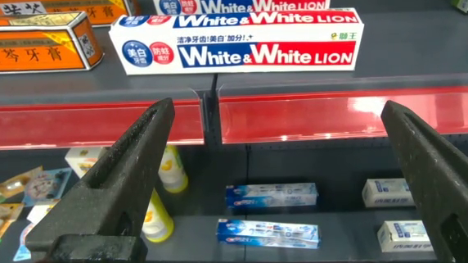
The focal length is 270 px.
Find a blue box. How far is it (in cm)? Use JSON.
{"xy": [255, 233], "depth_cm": 53.2}
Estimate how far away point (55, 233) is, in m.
0.067
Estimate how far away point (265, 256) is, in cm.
53.3
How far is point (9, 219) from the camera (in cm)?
58.4
